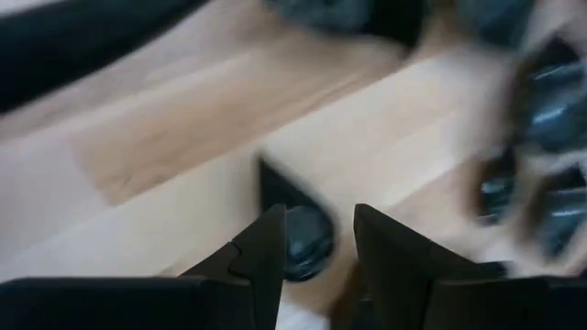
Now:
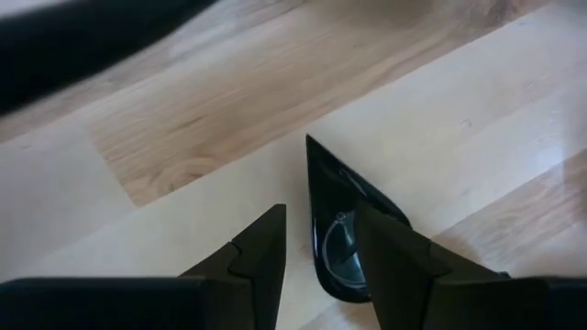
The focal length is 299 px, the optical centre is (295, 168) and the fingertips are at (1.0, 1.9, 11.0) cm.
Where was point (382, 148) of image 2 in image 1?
[316, 158]
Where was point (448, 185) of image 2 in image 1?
[368, 186]
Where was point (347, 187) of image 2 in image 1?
[288, 191]
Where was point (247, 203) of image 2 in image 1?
[202, 205]
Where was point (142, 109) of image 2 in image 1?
[117, 125]
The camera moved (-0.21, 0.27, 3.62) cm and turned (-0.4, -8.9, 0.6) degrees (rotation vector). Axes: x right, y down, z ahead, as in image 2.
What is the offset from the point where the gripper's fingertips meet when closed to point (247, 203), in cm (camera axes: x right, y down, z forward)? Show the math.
Same point in image 1: (202, 205)
Lens distortion: small
Corrected for the turn = (202, 205) rotated by (0.4, 8.9, -0.6) degrees = (251, 202)
Shift in x = 251 - 247 = 4 px, too small to triangulate
Estimated depth ~ 13.8 cm
Right of the camera = (x - centre x) * depth / focal length = (247 - 295) * 13.8 / 299 = -2.2 cm
Down from the camera = (y - centre y) * depth / focal length = (203 - 168) * 13.8 / 299 = 1.6 cm
Offset = (right, down, depth) - fingertips = (-2.2, 1.6, 13.8) - (1.0, 1.9, 11.0) = (-3.2, -0.3, 2.8) cm
Between the fingers? no
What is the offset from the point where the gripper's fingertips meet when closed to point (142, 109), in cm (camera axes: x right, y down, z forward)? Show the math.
Same point in image 1: (117, 125)
Lens distortion: small
Corrected for the turn = (117, 125) rotated by (0.4, 8.9, -0.6) degrees = (174, 128)
Shift in x = 174 - 142 = 32 px
Pixels from centre = 174 - 295 = -121 px
Depth = (focal length * move right - pixels from centre * move ahead) / shift = (299 * (-0.21) - (-121) * 3.62) / 32 = (-62.79 - (-438.02)) / 32 = 375.23 / 32 = 11.7 cm
Right of the camera = (x - centre x) * depth / focal length = (142 - 295) * 11.7 / 299 = -6.0 cm
Down from the camera = (y - centre y) * depth / focal length = (109 - 168) * 11.7 / 299 = -2.3 cm
Offset = (right, down, depth) - fingertips = (-6.0, -2.3, 11.7) - (1.0, 1.9, 11.0) = (-7.0, -4.2, 0.7) cm
Between the fingers? no
